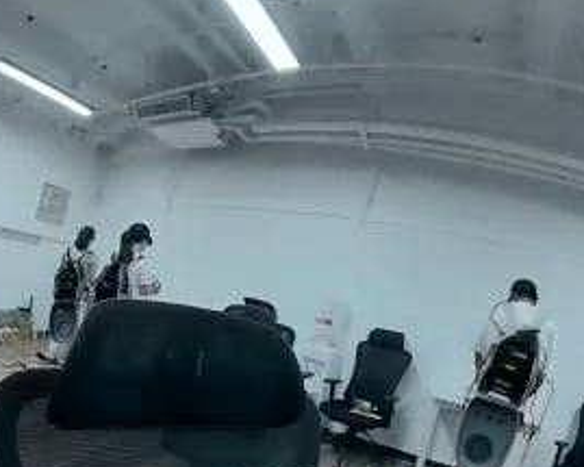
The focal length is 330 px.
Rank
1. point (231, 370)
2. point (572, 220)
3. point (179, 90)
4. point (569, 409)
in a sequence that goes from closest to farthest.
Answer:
point (231, 370)
point (569, 409)
point (572, 220)
point (179, 90)

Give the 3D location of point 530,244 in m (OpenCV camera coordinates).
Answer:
(2.220, -0.051, 2.708)

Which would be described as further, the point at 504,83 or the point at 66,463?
the point at 504,83

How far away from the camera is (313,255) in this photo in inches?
141.50

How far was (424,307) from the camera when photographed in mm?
2883

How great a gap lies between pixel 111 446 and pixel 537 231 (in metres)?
3.516

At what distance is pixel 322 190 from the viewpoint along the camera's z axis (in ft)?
12.659

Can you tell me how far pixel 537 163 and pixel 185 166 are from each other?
14.378 feet

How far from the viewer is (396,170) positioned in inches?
140.27

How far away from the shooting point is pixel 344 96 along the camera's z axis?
3.775 m

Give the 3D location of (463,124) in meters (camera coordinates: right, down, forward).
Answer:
(1.641, -1.186, 3.186)

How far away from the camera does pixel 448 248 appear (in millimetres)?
3008

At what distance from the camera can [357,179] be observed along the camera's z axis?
12.202 ft

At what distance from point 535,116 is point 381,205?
71.20 inches

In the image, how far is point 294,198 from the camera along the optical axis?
3.979 meters

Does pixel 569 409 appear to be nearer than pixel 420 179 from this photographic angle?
Yes

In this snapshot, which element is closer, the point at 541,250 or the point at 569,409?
the point at 569,409

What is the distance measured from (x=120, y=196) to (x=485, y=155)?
5.303 meters

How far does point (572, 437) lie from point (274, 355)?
3.205 metres

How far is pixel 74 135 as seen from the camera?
17.869ft

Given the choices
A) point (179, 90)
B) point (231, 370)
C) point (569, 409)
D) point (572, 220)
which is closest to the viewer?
point (231, 370)

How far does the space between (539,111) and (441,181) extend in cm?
122.2

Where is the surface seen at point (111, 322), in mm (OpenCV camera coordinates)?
(-234, 99, 398)
